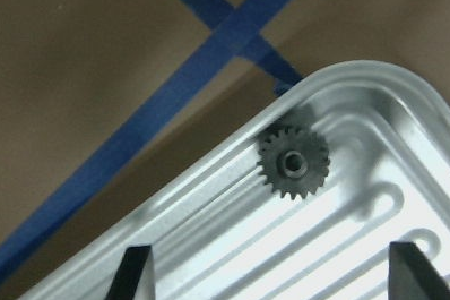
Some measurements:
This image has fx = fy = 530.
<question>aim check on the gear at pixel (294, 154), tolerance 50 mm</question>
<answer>yes</answer>
